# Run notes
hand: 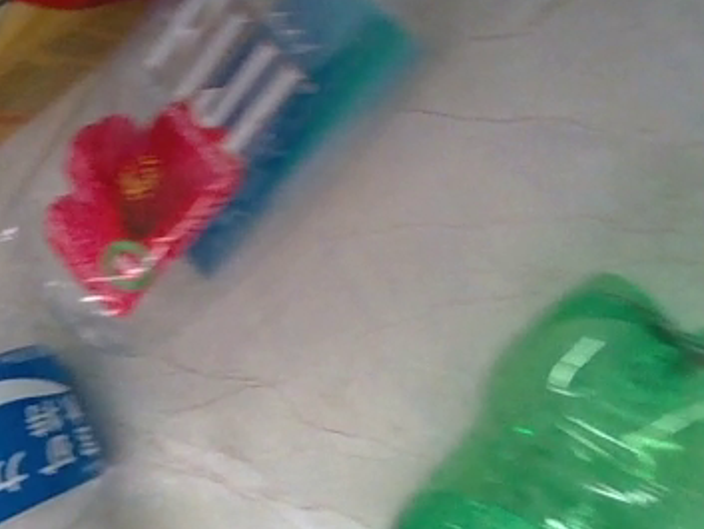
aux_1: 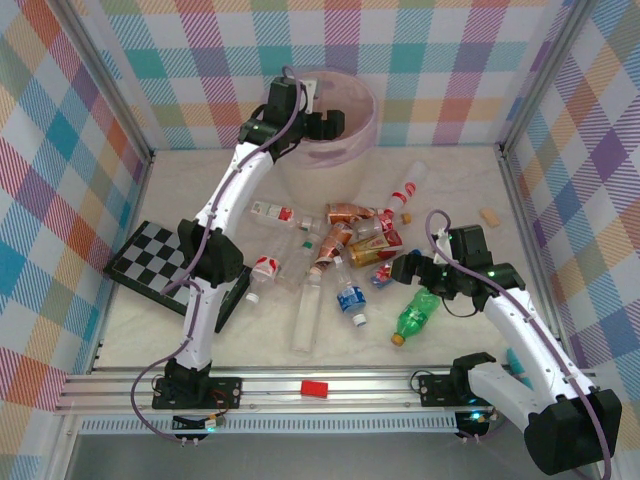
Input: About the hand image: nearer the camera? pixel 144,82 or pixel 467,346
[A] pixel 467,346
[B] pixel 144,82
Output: B
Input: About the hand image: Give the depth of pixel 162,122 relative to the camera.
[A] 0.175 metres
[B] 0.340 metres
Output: A
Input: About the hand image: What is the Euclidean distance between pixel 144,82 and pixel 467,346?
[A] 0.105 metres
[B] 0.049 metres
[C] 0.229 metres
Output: A
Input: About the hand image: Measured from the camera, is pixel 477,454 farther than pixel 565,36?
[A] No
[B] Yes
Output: A
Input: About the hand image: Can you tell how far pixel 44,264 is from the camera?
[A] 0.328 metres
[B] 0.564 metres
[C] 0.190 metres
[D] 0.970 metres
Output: C
